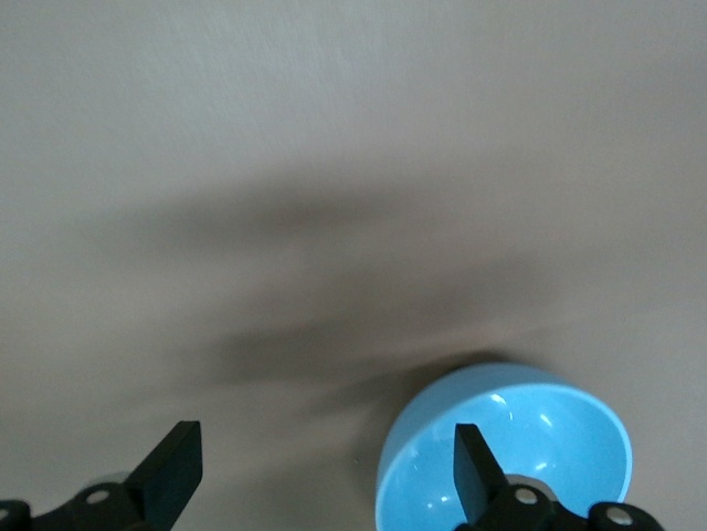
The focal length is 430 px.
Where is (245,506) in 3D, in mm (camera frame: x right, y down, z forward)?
(-70, 148, 267)

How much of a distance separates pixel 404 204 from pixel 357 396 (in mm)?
115

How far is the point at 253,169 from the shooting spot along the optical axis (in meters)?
0.200

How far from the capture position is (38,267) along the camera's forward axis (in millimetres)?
202

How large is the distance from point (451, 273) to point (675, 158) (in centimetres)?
13.3

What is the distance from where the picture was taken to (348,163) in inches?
8.06

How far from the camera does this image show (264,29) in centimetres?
18.2

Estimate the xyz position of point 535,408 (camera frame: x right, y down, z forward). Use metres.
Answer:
(0.103, 0.080, 0.246)

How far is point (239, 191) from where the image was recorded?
0.665 ft

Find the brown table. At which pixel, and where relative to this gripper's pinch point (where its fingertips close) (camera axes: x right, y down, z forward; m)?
[331, 167], offset (-0.002, -0.111, 0.040)

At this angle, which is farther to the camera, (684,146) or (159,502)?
(684,146)

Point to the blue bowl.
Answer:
[520, 437]

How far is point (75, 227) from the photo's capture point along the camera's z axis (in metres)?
0.199

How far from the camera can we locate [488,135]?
209 millimetres

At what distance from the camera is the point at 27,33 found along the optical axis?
0.563 feet

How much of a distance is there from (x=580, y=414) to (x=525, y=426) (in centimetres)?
4.1

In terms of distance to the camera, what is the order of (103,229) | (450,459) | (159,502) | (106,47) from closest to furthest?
(159,502)
(106,47)
(103,229)
(450,459)

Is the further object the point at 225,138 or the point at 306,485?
the point at 306,485

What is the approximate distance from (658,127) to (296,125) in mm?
185
